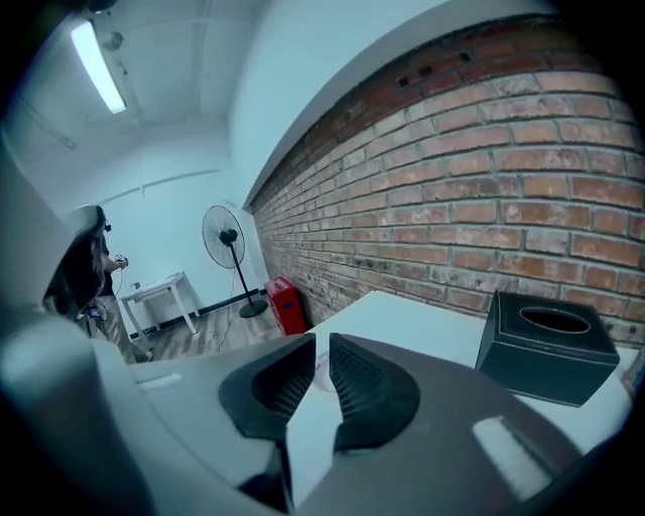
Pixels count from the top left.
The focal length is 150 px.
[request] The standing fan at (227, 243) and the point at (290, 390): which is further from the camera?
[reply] The standing fan at (227, 243) is further away.
